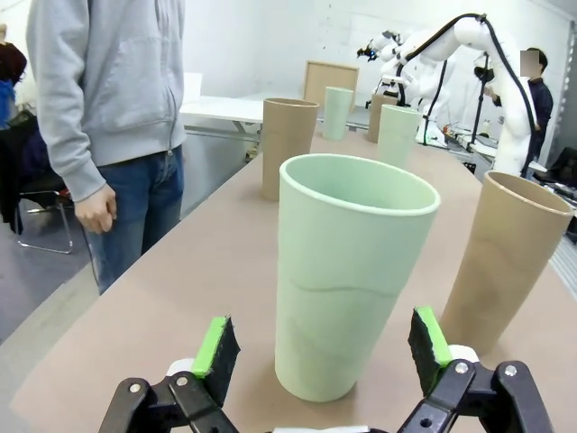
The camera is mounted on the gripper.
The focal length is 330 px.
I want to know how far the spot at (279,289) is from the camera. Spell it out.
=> Twenty centimetres.
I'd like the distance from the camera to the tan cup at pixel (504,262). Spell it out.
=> Twenty-two centimetres.
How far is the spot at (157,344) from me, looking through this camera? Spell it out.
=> Twenty-five centimetres.
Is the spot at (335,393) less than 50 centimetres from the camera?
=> Yes.
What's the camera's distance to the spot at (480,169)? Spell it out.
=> Two hundred one centimetres.
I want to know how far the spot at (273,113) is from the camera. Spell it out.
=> Forty-six centimetres.
